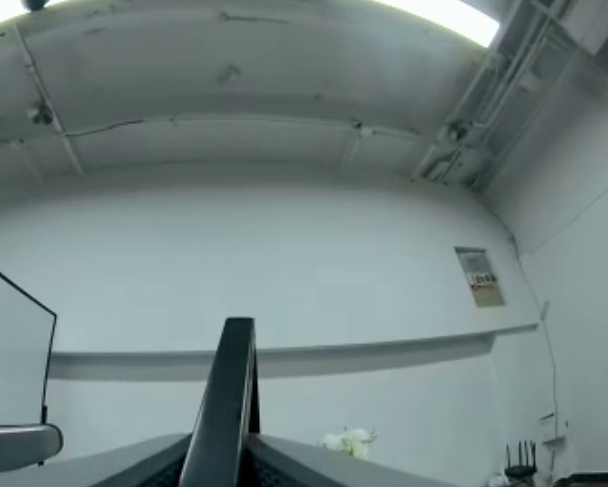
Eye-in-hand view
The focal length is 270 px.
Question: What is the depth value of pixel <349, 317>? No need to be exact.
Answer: roughly 1.7 m

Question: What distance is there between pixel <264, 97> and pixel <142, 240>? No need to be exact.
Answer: roughly 1.5 m

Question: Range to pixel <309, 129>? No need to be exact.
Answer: roughly 2.3 m

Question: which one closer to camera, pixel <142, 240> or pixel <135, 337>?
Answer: pixel <135, 337>

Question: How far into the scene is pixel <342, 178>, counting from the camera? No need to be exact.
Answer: roughly 2.5 m

